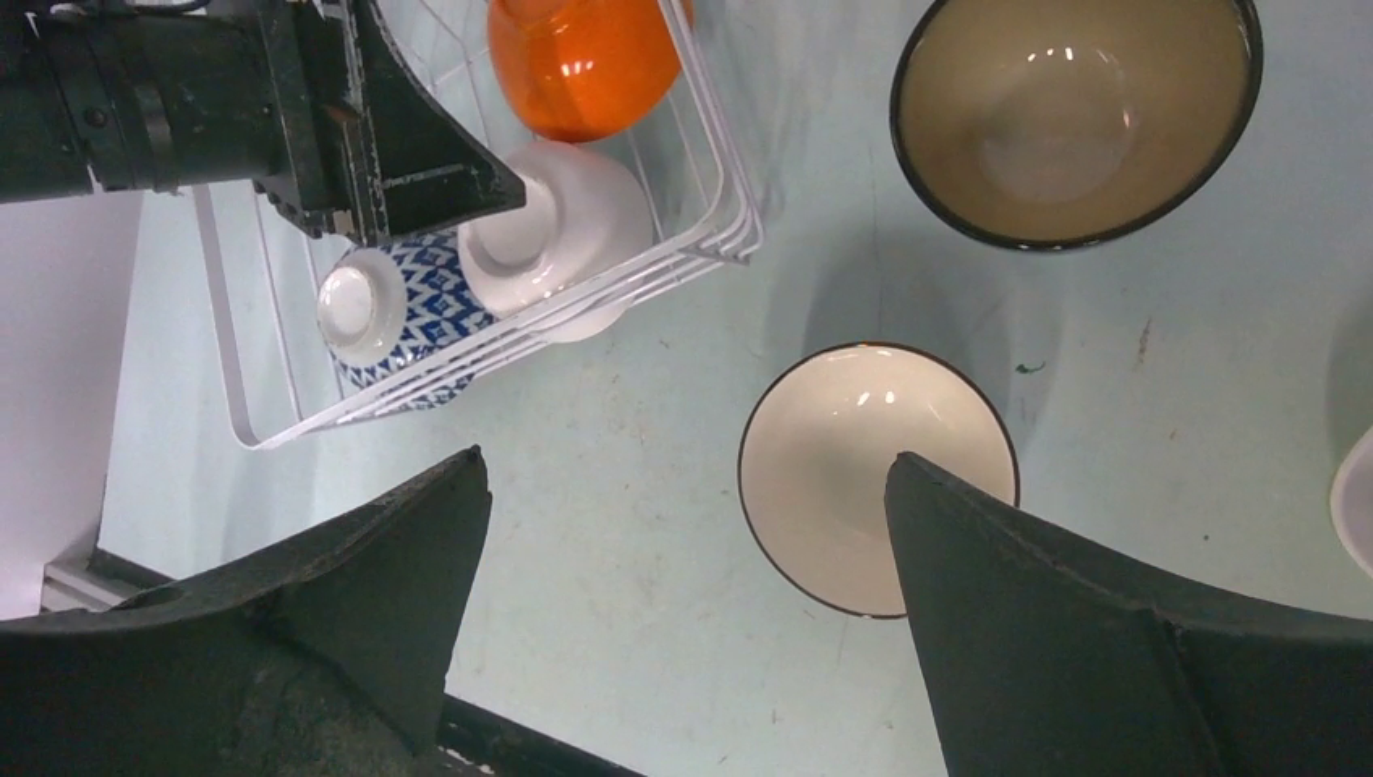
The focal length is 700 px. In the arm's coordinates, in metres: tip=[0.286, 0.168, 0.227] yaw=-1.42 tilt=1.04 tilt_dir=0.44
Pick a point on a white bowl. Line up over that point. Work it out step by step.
White bowl: pixel (870, 403)
Spot straight below the gripper: (880, 454)
Gap right in the image ≈ 0.000 m
Gap up in the image ≈ 0.023 m
Image right, in the arm's axes = (cos(yaw), sin(yaw)) = (cos(-1.42), sin(-1.42)) = (0.150, -0.989)
Image up, in the arm's axes = (-sin(yaw), cos(yaw)) = (0.989, 0.150)
Move = gap right × image right + gap up × image up = 0.000 × (0.150, -0.989) + 0.023 × (0.989, 0.150) = (0.023, 0.003) m
Target = tip + move = (0.286, 0.168) + (0.023, 0.003) = (0.309, 0.171) m
Length of the move = √(0.023² + 0.003²) = 0.023 m
Lined up before the move (within 0.02 m)? 0.023 ≥ 0.02, so no
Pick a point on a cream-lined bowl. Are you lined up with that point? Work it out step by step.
Cream-lined bowl: pixel (1074, 101)
Spot straight below the gripper: (880, 454)
Gap right in the image ≈ 0.091 m
Gap up in the image ≈ 0.152 m
Image right, in the arm's axes = (cos(yaw), sin(yaw)) = (cos(-1.42), sin(-1.42)) = (0.150, -0.989)
Image up, in the arm's axes = (-sin(yaw), cos(yaw)) = (0.989, 0.150)
Move = gap right × image right + gap up × image up = 0.091 × (0.150, -0.989) + 0.152 × (0.989, 0.150) = (0.164, -0.067) m
Target = tip + move = (0.286, 0.168) + (0.164, -0.067) = (0.450, 0.101) m
Length of the move = √(0.164² + (-0.067)²) = 0.177 m
Lined up (within 0.02 m)? 0.177 ≥ 0.02, so no
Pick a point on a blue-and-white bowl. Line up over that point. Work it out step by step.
Blue-and-white bowl: pixel (397, 308)
Spot straight below the gripper: (880, 454)
Gap right in the image ≈ -0.246 m
Gap up in the image ≈ 0.081 m
Image right, in the arm's axes = (cos(yaw), sin(yaw)) = (cos(-1.42), sin(-1.42)) = (0.150, -0.989)
Image up, in the arm's axes = (-sin(yaw), cos(yaw)) = (0.989, 0.150)
Move = gap right × image right + gap up × image up = -0.246 × (0.150, -0.989) + 0.081 × (0.989, 0.150) = (0.043, 0.255) m
Target = tip + move = (0.286, 0.168) + (0.043, 0.255) = (0.329, 0.423) m
Length of the move = √(0.043² + 0.255²) = 0.259 m
Lined up before the move (within 0.02 m)? 0.259 ≥ 0.02, so no
